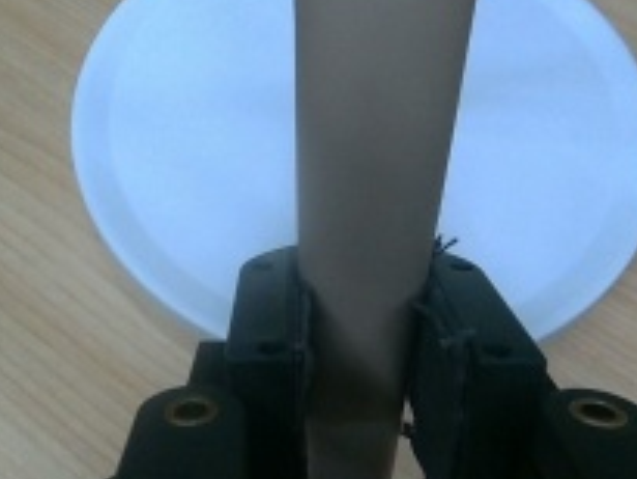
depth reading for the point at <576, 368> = 8.4 inches.
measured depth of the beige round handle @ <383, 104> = 2.8 inches.
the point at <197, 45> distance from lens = 10.3 inches.
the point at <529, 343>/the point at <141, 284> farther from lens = The point at <141, 284>.
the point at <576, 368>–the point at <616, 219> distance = 2.1 inches.
